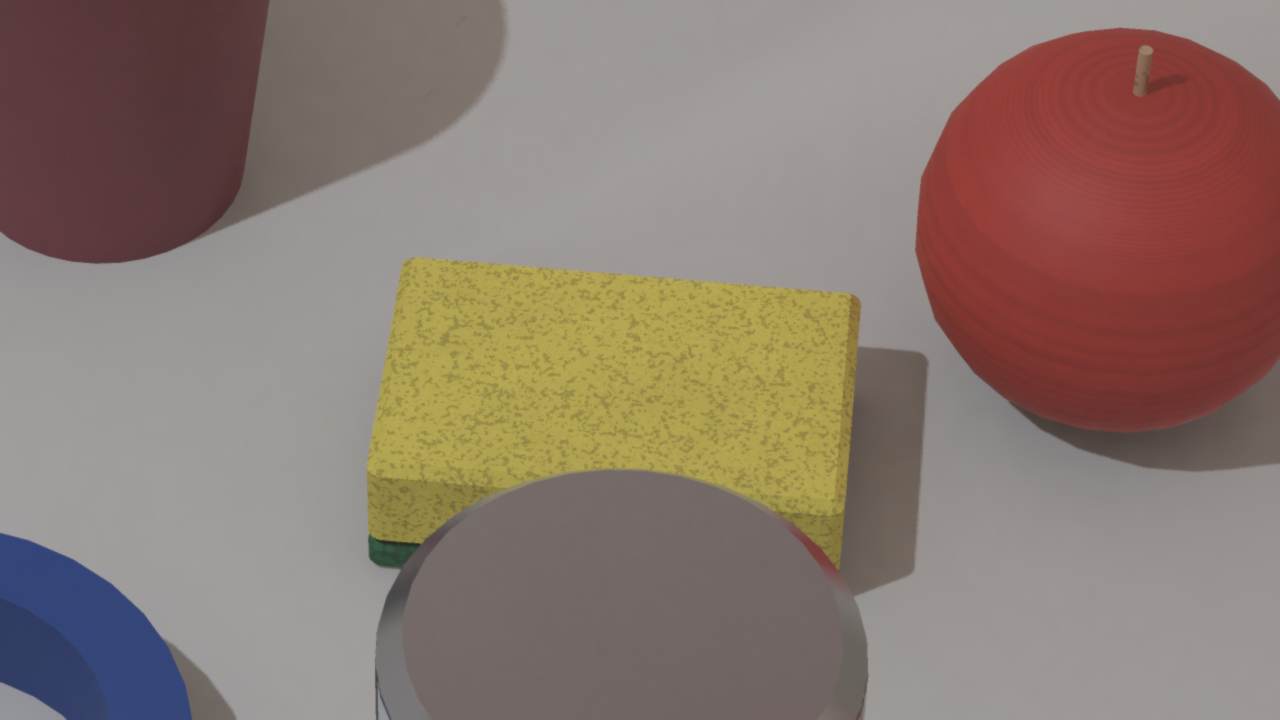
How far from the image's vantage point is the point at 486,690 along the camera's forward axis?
700mm

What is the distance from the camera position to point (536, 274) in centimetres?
87.7

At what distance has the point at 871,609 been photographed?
858 mm

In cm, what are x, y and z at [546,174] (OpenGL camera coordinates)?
(-1.8, 3.7, -93.4)

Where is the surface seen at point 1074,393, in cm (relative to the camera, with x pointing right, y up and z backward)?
(7.9, -0.6, -85.7)

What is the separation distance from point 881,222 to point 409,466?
0.130 m

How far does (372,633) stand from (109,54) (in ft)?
0.380

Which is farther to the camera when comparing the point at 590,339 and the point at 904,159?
the point at 904,159

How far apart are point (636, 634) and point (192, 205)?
0.753ft

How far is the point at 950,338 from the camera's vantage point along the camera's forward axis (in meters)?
0.874

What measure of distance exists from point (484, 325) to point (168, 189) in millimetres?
74

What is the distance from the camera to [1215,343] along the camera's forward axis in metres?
0.850

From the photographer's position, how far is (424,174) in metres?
0.933

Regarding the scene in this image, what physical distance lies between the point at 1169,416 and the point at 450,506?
0.434ft

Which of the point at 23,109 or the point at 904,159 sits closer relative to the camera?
the point at 23,109

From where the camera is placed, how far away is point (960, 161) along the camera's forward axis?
860mm

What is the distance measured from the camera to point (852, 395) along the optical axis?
860 mm

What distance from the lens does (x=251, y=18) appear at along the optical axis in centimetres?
88.3

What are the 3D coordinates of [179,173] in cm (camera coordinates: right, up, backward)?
(-8.7, 3.5, -89.9)
